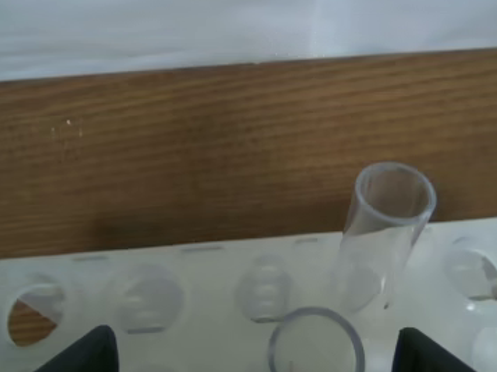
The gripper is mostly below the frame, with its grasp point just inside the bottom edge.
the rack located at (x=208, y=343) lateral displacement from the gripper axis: left: 1.2cm
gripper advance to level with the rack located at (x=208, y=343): 1.3cm
